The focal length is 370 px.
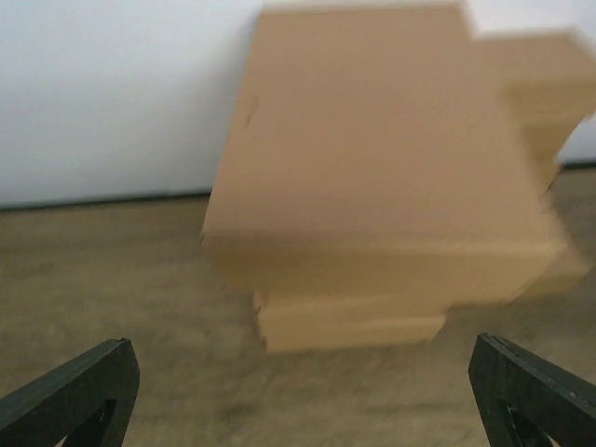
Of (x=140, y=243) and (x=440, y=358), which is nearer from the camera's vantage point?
(x=440, y=358)

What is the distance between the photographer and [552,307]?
44.3cm

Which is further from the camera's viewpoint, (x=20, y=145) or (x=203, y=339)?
(x=20, y=145)

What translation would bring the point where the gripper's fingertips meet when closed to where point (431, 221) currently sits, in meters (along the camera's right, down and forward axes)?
(0.068, -0.038, 0.099)

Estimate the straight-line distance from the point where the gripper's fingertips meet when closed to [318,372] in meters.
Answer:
0.320

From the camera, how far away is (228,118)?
45.7 centimetres

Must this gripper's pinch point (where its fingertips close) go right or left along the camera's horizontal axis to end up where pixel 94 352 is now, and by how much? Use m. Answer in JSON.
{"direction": "left", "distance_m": 0.048}

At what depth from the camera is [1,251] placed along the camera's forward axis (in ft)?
1.506

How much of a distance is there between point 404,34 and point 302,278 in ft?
0.774

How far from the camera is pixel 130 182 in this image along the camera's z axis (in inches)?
20.53

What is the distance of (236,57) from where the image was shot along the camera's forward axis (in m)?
0.396

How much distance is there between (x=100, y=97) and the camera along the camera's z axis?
411 millimetres

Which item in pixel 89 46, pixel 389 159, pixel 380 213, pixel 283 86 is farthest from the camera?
pixel 89 46

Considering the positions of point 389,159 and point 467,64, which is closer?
point 389,159

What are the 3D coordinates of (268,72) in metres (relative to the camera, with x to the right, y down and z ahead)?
(-0.026, -0.120, 0.282)

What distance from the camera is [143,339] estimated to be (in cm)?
40.3

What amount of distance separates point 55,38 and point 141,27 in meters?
0.084

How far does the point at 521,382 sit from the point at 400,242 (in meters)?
0.116

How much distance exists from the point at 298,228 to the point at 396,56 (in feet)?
0.610

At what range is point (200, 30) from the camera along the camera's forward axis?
0.368 m

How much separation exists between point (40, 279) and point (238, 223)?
0.380 m

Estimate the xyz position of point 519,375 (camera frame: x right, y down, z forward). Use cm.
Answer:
(4.5, 3.1, 7.5)

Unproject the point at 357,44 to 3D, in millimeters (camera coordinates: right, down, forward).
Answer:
(47, -153, 305)

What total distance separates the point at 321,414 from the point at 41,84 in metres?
0.457

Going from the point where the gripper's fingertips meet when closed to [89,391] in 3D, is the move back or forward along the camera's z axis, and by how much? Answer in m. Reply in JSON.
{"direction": "back", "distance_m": 0.019}

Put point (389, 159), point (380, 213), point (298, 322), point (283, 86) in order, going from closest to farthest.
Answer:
point (380, 213), point (389, 159), point (283, 86), point (298, 322)

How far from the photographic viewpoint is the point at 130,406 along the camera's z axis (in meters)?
0.093
